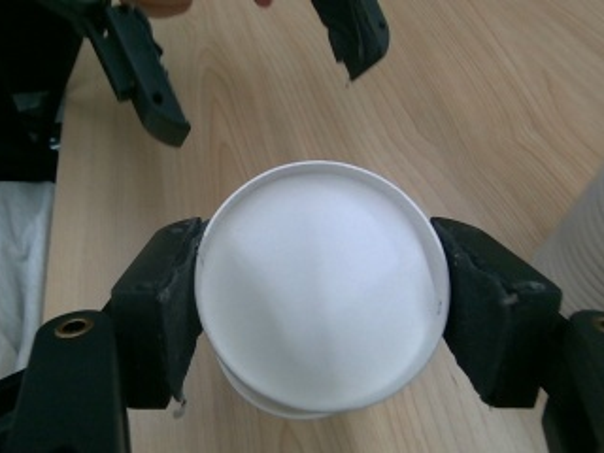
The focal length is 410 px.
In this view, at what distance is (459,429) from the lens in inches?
7.08

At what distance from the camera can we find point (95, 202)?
0.880ft

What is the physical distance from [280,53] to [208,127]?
0.292ft

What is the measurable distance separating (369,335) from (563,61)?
291 mm

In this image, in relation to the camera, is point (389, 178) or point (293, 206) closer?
point (293, 206)

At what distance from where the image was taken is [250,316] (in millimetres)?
85

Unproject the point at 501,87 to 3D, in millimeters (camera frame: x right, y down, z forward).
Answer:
(132, -93, 279)

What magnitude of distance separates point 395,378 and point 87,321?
5.8 centimetres

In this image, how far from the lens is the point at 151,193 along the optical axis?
0.876 feet

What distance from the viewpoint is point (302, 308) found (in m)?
0.086

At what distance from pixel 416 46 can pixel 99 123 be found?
24.8cm

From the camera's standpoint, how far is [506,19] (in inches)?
12.37

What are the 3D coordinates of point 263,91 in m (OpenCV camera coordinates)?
(-0.029, -0.101, 0.305)

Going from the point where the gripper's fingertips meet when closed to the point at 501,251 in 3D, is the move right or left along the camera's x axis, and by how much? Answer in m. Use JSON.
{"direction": "right", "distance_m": 0.037}

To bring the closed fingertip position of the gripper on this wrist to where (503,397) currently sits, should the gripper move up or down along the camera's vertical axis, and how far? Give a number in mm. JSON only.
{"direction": "down", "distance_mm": 23}

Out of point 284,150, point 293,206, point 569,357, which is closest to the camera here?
point 569,357

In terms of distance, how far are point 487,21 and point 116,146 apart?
0.294m

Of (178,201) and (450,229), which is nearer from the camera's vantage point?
(450,229)

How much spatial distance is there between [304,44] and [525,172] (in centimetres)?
19.1

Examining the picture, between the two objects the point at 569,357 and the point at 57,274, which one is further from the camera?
the point at 57,274

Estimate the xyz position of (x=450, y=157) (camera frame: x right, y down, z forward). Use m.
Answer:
(0.090, -0.042, 0.254)

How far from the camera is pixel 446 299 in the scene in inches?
3.34

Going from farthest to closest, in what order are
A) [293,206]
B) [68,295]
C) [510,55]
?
[510,55]
[68,295]
[293,206]

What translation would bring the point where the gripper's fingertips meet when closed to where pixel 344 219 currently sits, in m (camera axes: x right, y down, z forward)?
(0.006, -0.010, -0.022)

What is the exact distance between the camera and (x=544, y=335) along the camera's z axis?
0.073m

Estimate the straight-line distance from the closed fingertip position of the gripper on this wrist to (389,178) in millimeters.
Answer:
152

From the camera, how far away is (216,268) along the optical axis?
0.088m
